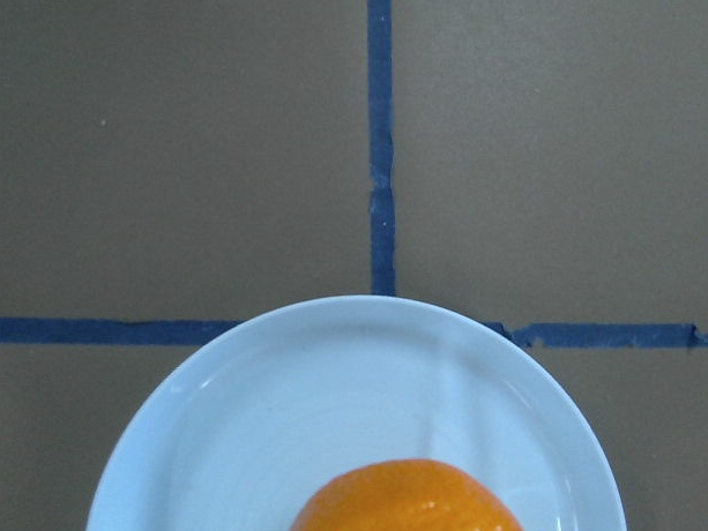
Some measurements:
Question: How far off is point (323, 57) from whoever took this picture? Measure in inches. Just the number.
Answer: 8.7

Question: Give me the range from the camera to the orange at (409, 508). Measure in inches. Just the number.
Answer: 5.9

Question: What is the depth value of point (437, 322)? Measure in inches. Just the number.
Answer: 7.8

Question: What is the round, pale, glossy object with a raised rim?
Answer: It is a plate.

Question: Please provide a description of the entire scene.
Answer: A round, pale plate holding an orange, rounded item rests on a dull grey-brown surface. Strips of blue tape run across the surface, one vertically and others horizontally. The plate and the item on it are partly cut off by the bottom edge of the picture.

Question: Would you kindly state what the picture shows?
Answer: The picture shows an orange, rounded item on a pale plate, set on a grey-brown surface marked with blue tape.

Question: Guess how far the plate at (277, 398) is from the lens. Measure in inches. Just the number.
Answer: 8.0

